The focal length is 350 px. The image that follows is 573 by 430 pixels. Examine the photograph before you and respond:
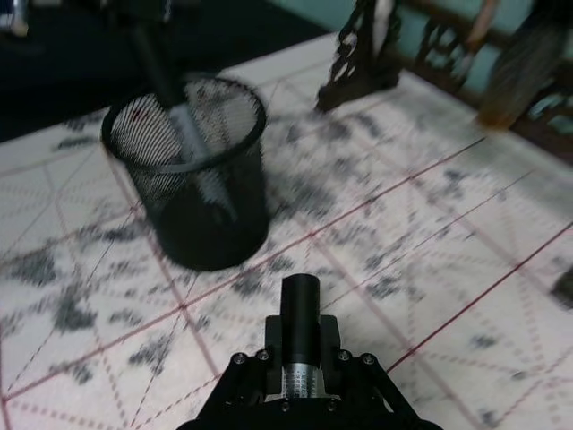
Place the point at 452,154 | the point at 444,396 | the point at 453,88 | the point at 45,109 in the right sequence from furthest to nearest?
1. the point at 45,109
2. the point at 452,154
3. the point at 453,88
4. the point at 444,396

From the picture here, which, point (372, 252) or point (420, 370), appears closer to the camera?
point (420, 370)

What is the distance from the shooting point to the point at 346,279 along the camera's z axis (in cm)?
23.7

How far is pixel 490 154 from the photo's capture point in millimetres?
315

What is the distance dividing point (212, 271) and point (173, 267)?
0.03m

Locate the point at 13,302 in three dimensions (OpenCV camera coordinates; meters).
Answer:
(-0.178, 0.058, 0.230)

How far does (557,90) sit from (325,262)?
183 millimetres

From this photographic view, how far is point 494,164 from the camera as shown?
12.07 inches

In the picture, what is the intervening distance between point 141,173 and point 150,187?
0.037ft

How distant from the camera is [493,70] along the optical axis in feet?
0.72

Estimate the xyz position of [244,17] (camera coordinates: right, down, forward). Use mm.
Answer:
(-59, -295, 523)

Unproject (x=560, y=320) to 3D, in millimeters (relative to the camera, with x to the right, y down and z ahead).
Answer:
(170, 65, 215)

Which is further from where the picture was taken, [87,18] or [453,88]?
[87,18]

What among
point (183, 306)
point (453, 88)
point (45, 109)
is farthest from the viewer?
point (45, 109)

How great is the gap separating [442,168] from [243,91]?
0.616ft

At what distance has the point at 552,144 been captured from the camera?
0.23 meters

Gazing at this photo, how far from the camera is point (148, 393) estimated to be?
0.19m

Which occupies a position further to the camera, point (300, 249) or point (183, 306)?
point (300, 249)

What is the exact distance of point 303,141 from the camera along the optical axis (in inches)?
13.10

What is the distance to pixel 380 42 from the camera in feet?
1.01

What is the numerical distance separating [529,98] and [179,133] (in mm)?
218

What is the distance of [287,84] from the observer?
0.40m

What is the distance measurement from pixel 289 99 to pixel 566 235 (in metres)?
0.27
